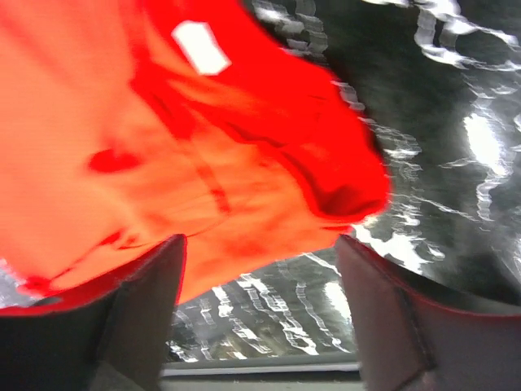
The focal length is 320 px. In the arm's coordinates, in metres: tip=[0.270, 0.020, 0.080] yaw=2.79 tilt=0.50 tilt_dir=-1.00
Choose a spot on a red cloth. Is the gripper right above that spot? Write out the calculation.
Red cloth: pixel (134, 146)
Going straight down, the gripper lands at: (300, 181)
Error right in the image ≈ -0.132 m
Error up in the image ≈ 0.002 m
Image right, in the arm's axes = (cos(yaw), sin(yaw)) = (cos(2.79), sin(2.79)) = (-0.939, 0.344)
Image up, in the arm's axes = (-sin(yaw), cos(yaw)) = (-0.344, -0.939)
Move = error right × image right + error up × image up = -0.132 × (-0.939, 0.344) + 0.002 × (-0.344, -0.939) = (0.123, -0.047) m
Goal = tip + move = (0.270, 0.020) + (0.123, -0.047) = (0.393, -0.027) m
Length of the move = √(0.123² + (-0.047)²) = 0.132 m
Lined up (within 0.02 m)? 0.132 ≥ 0.02, so no
